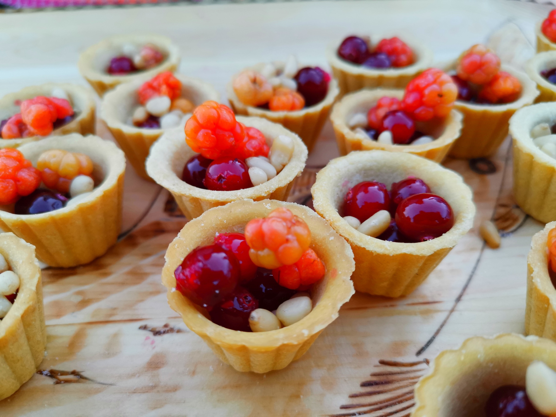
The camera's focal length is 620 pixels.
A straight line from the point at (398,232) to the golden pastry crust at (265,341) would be 56 millimetres long.
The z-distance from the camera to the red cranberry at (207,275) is 146 millimetres.
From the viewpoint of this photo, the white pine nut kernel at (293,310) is 155 millimetres away.
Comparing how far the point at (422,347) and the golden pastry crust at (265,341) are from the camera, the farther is the point at (422,347).
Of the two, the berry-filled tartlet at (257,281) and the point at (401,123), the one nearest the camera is the berry-filled tartlet at (257,281).
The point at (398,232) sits 178 millimetres from the camera.
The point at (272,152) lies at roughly 193 millimetres from the camera.
